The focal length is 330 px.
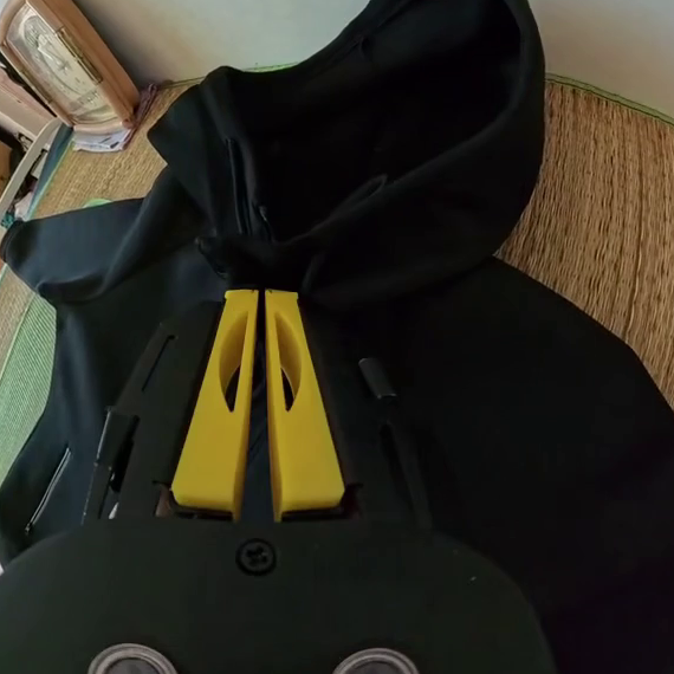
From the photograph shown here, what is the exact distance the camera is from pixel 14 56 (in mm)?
283

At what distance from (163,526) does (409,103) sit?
275mm

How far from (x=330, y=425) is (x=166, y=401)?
1.56 inches

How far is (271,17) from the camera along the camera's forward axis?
0.25 m

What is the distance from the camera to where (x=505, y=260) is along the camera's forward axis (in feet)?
0.69

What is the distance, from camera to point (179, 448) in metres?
0.07

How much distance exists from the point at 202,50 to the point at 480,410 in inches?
20.11

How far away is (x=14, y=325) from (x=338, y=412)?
69.8 centimetres

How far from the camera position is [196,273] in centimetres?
27.5

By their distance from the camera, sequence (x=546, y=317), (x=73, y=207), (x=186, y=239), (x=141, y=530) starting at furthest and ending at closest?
(x=73, y=207)
(x=186, y=239)
(x=546, y=317)
(x=141, y=530)

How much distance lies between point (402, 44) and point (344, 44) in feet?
0.14

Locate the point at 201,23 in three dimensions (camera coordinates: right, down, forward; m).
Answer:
(-0.143, -0.386, 0.268)

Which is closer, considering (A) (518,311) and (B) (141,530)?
(B) (141,530)

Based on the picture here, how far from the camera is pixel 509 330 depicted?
0.19m

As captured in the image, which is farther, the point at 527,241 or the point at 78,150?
the point at 78,150

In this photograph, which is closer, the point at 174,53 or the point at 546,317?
the point at 546,317

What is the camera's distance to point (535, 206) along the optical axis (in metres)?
0.21

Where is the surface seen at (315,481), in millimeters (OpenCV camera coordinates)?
(-4, 30, 67)

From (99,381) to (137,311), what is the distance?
0.08m

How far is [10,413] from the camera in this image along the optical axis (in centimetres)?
38.0

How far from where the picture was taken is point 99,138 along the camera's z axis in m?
0.45

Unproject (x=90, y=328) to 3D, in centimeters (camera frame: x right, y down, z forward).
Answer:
(-25.6, -0.4, 28.5)

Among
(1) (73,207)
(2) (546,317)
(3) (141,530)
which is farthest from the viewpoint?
(1) (73,207)
